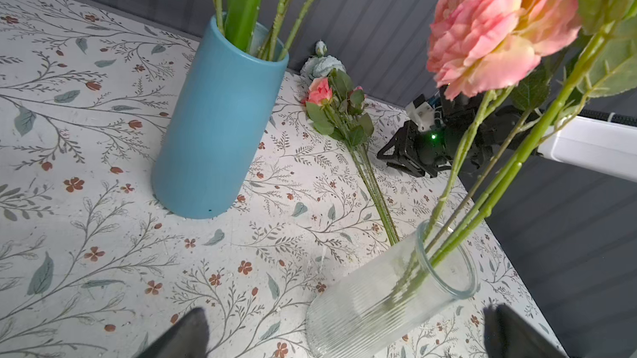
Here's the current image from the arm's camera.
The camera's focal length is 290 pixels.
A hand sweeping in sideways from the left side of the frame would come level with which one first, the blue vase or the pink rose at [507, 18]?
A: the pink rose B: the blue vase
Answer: B
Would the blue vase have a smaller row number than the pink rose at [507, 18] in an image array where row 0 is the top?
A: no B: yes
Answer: A
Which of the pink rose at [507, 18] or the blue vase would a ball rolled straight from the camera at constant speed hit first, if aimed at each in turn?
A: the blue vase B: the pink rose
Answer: B
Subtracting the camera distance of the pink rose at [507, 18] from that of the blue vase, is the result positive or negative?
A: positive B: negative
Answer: A
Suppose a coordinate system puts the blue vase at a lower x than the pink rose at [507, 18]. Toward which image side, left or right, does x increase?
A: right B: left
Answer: A
